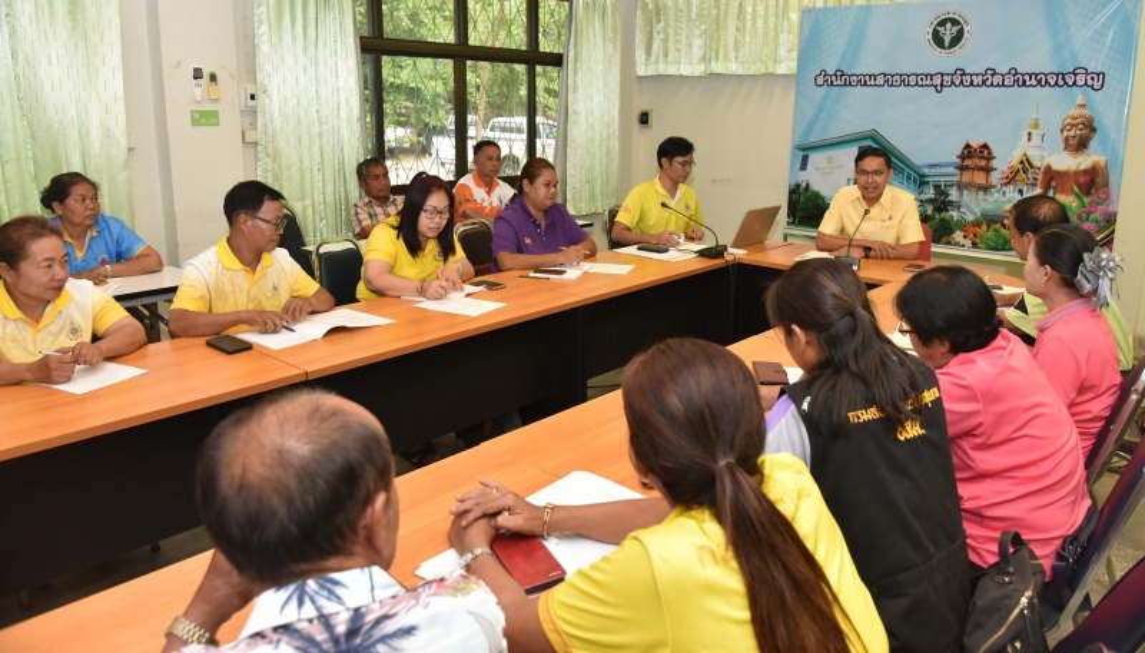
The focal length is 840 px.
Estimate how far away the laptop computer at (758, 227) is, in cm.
474.6
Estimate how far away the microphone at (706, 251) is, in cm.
442.0
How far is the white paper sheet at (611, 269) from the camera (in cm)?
402.3
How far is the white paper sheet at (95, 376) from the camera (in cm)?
232.4
